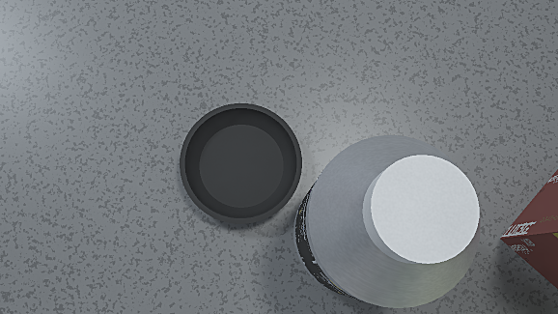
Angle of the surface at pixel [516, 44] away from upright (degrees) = 90
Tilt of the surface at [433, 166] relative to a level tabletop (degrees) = 0
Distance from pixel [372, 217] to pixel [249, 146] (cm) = 13.0
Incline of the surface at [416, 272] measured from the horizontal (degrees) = 56
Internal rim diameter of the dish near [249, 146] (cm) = 5.3
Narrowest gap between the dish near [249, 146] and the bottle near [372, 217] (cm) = 0.5
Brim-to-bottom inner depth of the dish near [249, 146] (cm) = 0.9
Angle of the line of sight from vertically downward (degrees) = 11
